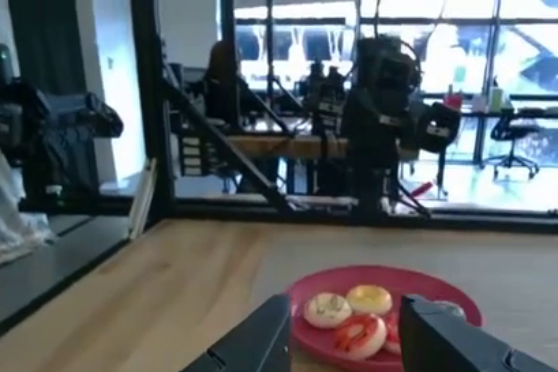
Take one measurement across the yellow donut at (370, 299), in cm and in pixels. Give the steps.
Real size ≈ 4.6 cm
Opposite edges: (347, 299), (390, 299)
Size in the image = 390 - 347 = 43 px
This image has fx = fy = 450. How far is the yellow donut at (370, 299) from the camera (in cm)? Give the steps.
Distance = focal length · real size / size in the image = 450 · 4.6 / 43 = 48.1 cm
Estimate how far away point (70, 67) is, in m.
3.361
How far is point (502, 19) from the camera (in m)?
3.781
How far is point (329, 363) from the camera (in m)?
0.394
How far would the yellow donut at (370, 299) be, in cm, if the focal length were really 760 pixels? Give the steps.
Distance = focal length · real size / size in the image = 760 · 4.6 / 43 = 81.3 cm
